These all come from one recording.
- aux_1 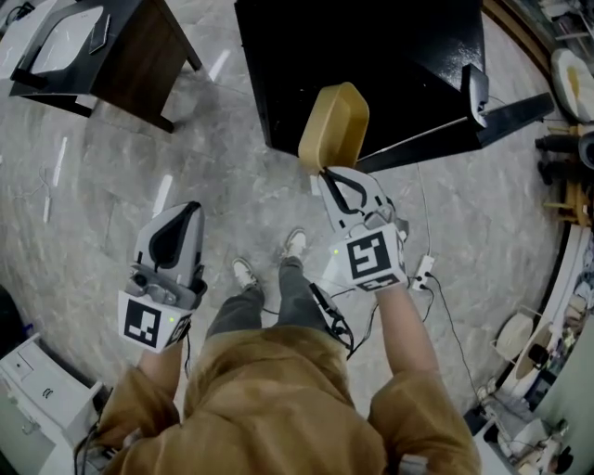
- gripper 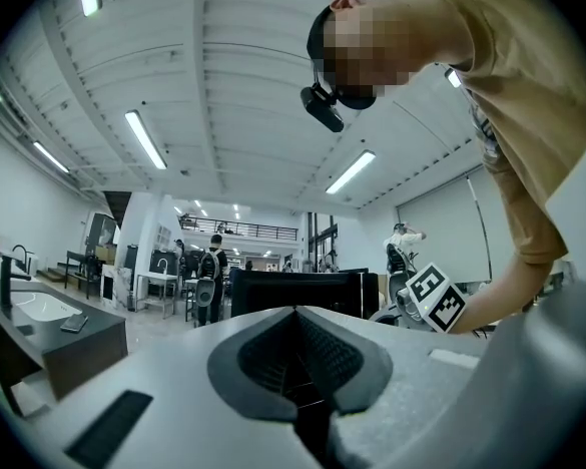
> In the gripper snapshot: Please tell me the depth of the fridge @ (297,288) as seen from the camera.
1.3 feet
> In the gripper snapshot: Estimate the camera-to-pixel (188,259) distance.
10.6 feet
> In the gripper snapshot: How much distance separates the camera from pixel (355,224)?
14.9 feet
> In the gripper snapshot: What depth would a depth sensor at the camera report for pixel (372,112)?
4.4 feet
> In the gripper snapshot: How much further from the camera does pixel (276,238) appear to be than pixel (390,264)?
10.5 feet
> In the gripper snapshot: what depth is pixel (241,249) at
17.8 feet
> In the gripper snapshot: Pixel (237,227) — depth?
16.7 feet
